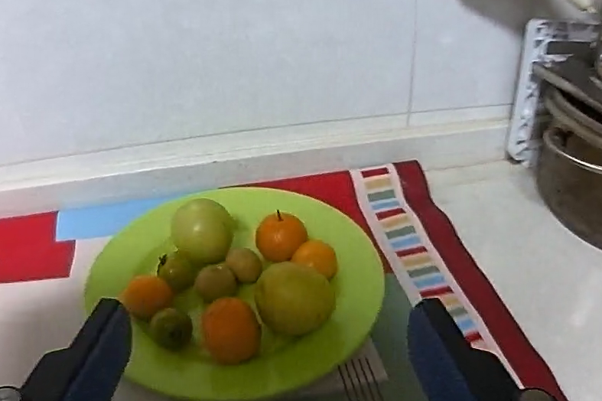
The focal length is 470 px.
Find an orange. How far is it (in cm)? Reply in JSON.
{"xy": [230, 327], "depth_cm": 27.5}
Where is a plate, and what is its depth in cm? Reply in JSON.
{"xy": [285, 365], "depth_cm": 27.5}
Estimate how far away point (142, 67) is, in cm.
39.8
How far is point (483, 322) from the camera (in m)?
0.305
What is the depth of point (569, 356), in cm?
26.6
